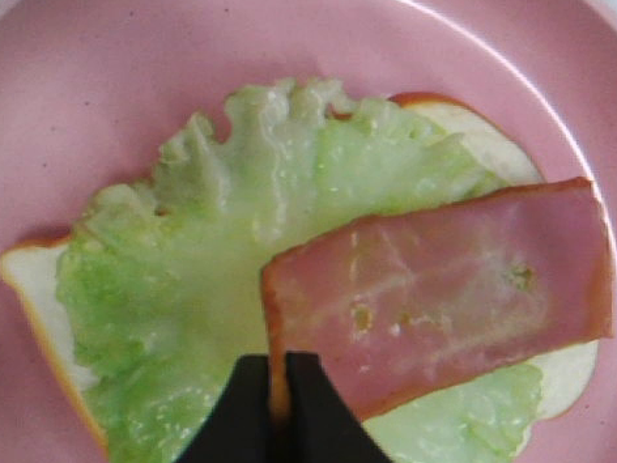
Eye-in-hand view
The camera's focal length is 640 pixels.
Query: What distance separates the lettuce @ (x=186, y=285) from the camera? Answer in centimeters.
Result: Looks like 14.3 cm.
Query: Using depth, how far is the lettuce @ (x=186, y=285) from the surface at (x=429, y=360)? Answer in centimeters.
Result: approx 5.8 cm
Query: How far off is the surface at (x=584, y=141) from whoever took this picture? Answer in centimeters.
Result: Somewhere near 18.2 cm.
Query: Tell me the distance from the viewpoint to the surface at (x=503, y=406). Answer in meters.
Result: That's 0.163 m.
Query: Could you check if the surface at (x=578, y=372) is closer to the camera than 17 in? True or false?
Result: true
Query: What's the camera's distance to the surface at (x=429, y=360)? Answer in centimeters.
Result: The camera is 14.8 cm from the surface at (x=429, y=360).
